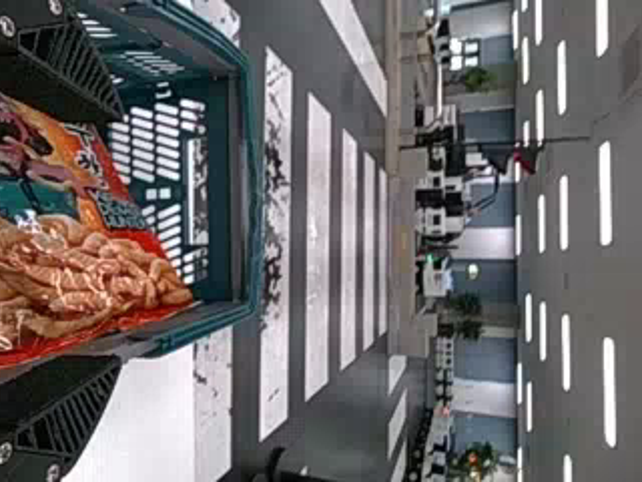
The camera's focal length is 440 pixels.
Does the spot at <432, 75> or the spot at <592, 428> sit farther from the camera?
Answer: spot at <432, 75>
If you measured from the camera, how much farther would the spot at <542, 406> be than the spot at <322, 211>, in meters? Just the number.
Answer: 6.11
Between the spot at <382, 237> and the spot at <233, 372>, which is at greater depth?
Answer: spot at <382, 237>
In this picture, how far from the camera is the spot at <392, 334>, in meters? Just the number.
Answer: 6.54
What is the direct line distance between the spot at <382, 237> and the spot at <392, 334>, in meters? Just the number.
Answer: 1.52
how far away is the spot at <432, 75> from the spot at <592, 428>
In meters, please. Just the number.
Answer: 7.32
